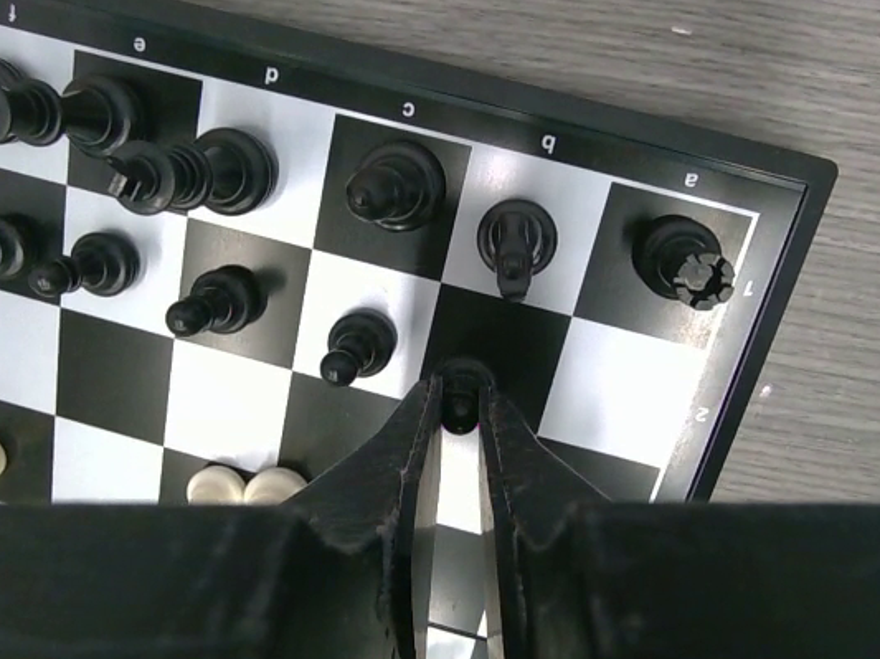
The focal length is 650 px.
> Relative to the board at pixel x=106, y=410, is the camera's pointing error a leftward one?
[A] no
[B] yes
A
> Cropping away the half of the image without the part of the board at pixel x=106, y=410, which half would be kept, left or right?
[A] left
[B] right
A
